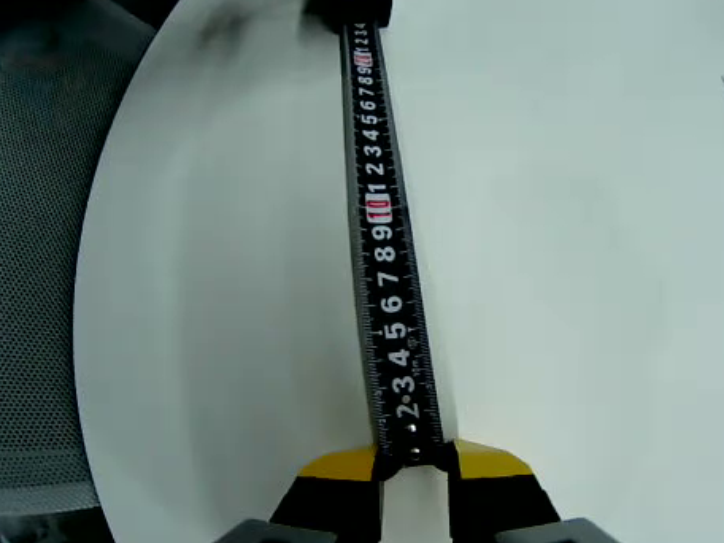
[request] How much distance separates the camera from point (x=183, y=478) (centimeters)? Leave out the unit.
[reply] 13.2
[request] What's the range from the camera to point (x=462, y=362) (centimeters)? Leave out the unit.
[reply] 12.9
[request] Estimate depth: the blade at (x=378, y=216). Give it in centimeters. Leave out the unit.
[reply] 13.0
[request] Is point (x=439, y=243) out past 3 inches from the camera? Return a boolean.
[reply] True
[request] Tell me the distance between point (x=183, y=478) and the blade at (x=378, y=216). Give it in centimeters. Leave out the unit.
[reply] 16.2
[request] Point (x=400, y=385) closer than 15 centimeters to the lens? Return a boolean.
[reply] True
